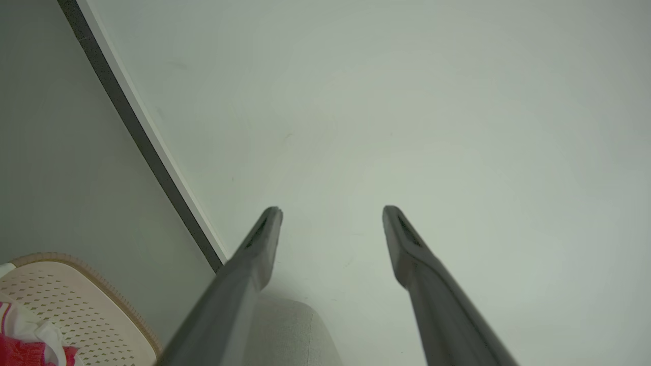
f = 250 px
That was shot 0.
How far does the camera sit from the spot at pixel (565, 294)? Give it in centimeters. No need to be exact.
81 cm.
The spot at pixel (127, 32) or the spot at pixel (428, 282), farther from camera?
The spot at pixel (127, 32).
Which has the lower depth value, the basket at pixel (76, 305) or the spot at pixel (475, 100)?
The basket at pixel (76, 305).
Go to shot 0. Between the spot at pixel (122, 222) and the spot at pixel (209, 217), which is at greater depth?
The spot at pixel (209, 217).
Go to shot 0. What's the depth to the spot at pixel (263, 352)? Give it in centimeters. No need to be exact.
57 cm.
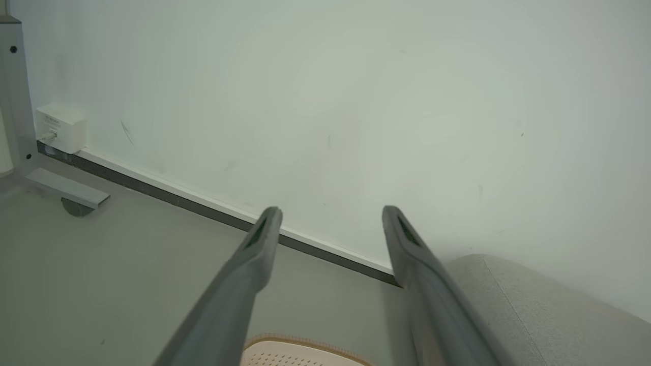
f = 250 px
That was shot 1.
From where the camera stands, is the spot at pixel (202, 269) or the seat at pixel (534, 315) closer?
The seat at pixel (534, 315).
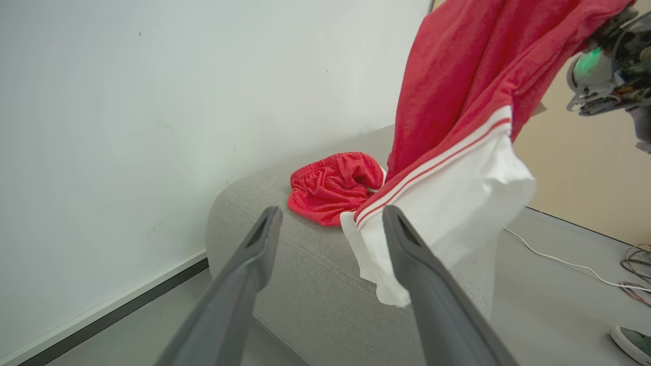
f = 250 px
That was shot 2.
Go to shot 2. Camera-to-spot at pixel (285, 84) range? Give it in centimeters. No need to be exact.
72 cm.
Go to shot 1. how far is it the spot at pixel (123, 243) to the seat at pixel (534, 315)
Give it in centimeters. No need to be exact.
91 cm.
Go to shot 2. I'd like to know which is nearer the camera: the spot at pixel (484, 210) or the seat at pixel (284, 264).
The spot at pixel (484, 210).
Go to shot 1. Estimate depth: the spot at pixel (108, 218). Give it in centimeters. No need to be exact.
60 cm.
